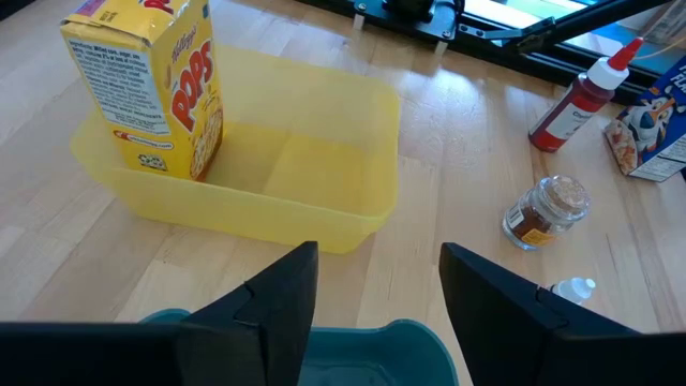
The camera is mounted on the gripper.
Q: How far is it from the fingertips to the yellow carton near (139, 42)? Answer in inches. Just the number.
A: 5.7
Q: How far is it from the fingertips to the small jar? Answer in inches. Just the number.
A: 7.8
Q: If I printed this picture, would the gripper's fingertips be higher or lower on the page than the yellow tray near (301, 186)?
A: lower
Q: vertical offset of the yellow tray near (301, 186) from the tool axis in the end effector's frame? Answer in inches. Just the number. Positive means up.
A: -1.3
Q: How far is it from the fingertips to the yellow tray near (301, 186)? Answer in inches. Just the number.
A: 7.1
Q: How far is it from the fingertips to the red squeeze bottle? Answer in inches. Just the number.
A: 12.0
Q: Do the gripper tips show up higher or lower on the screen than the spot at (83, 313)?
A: higher
